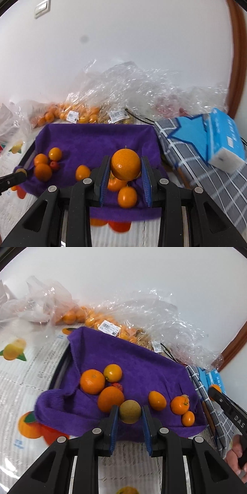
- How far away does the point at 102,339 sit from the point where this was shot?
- Maybe 26.2 centimetres.
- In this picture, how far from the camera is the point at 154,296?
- Its depth is about 33.8 centimetres.
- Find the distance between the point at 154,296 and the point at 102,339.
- 25.4 centimetres
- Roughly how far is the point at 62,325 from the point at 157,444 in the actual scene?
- Straight line: 33.8 centimetres.
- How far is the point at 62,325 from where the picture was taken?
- About 27.9 centimetres.
